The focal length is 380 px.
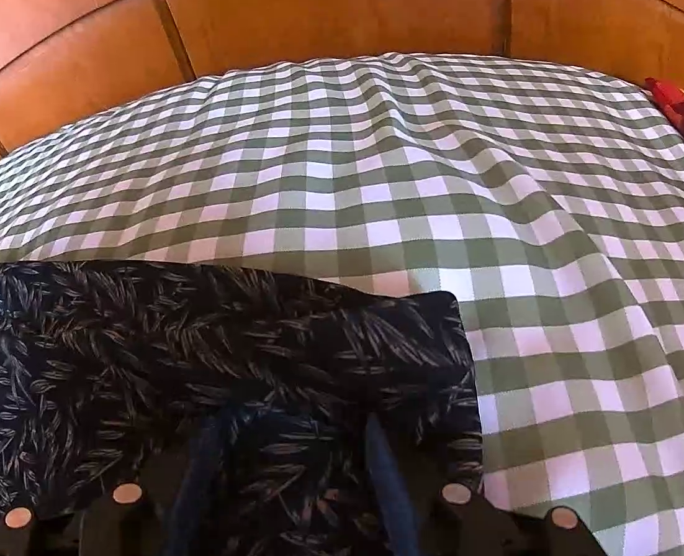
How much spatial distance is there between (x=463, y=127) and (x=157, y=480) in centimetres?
27.3

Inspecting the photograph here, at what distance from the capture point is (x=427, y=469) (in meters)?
0.08

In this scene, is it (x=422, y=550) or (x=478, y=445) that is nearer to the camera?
(x=422, y=550)

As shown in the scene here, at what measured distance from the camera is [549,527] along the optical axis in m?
0.06

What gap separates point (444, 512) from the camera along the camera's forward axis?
69 mm

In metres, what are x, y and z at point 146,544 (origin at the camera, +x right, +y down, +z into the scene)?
(-0.037, 0.051, 0.053)

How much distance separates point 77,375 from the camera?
13.2cm

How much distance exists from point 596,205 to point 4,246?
0.45 metres

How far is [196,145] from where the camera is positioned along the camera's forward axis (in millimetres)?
274

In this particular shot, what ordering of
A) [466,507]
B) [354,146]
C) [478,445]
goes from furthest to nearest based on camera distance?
[354,146] > [478,445] > [466,507]

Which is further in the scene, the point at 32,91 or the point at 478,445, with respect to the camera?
the point at 32,91

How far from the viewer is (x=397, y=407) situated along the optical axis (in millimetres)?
120

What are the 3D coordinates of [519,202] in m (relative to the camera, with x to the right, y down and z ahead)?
(0.100, -0.045, 0.196)

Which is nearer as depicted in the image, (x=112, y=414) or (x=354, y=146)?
(x=112, y=414)

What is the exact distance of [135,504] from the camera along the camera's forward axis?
0.06m

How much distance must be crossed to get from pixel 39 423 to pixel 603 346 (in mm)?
246

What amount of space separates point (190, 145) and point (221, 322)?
196 mm

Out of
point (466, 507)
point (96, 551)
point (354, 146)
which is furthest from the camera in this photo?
point (354, 146)

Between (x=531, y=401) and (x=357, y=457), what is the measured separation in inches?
2.67

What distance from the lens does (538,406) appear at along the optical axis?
122 millimetres

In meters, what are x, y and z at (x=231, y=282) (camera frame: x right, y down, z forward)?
(-0.045, 0.002, 0.153)

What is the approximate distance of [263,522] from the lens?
0.09 meters

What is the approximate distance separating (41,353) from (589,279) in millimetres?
269
